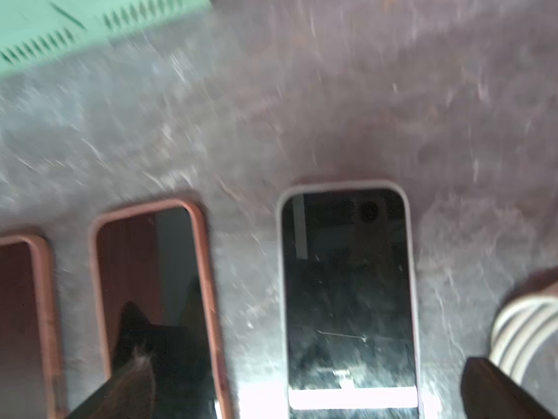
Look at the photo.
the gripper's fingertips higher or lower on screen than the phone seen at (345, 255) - Lower.
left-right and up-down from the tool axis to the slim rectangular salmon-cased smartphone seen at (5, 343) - Left: 203 millimetres, then down: 98 millimetres.
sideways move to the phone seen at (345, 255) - Right: 24 millimetres.
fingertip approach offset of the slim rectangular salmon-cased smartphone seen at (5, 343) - 93 millimetres.
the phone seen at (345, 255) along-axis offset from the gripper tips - 92 millimetres.
